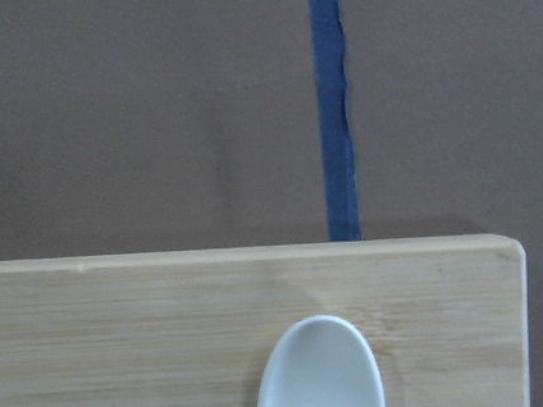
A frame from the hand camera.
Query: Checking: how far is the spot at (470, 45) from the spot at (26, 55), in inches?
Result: 5.1
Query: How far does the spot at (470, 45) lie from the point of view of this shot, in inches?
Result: 7.0
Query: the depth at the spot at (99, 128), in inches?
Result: 6.8
